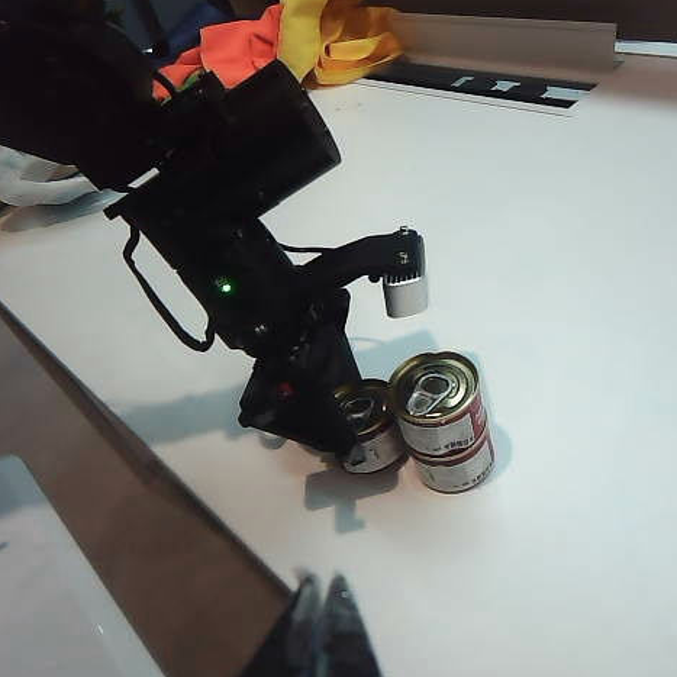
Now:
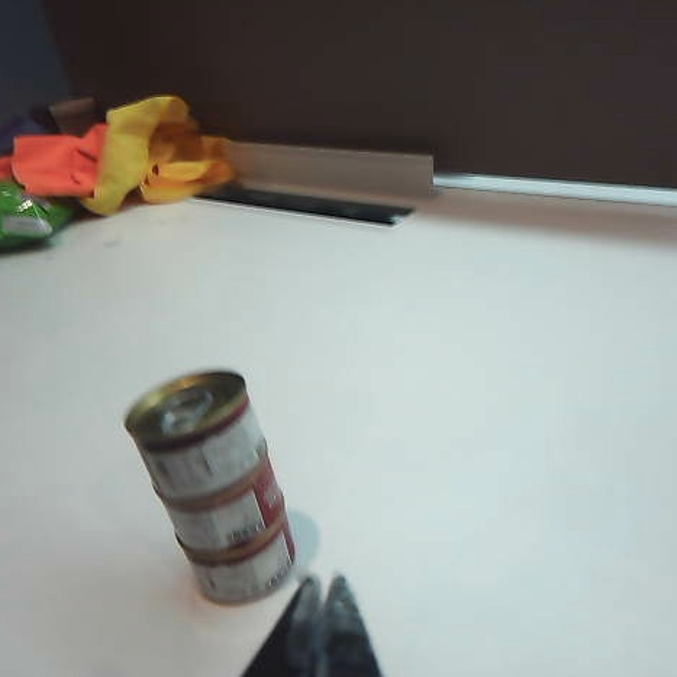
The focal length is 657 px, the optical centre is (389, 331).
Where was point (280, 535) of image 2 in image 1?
[485, 444]
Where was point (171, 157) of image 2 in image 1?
[340, 34]
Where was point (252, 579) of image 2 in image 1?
[463, 476]
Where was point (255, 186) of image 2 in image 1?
[425, 60]
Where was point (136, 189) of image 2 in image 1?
[311, 72]
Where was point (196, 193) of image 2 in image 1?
[366, 73]
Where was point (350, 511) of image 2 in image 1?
[539, 419]
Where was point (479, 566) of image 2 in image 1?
[660, 479]
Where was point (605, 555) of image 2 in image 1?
out of view
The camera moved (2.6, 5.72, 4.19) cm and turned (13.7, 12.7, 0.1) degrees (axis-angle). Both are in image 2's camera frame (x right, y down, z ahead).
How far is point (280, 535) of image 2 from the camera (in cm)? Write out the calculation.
In image 1: (485, 444)
Lens distortion: small
Corrected for the turn = (485, 444) rotated by (-13.7, -12.7, -0.1) degrees = (340, 615)
Disparity in y = 615 - 535 = 80 px
Pixels from centre = 615 - 331 = 284 px
Depth = (focal length * move down - pixels from centre * move ahead) / disparity = (657 * 5.72 - 284 * 4.19) / 80 = (3758.04 - 1189.96) / 80 = 2568.08 / 80 = 32.1 cm
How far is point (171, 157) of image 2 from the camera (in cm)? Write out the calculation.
In image 1: (340, 34)
Lens distortion: small
Corrected for the turn = (340, 34) rotated by (-13.7, -12.7, -0.1) degrees = (197, 201)
Disparity in y = 201 - 157 = 44 px
Pixels from centre = 201 - 331 = -130 px
Depth = (focal length * move down - pixels from centre * move ahead) / disparity = (657 * 5.72 - (-130) * 4.19) / 44 = (3758.04 - (-544.7)) / 44 = 4302.74 / 44 = 97.8 cm
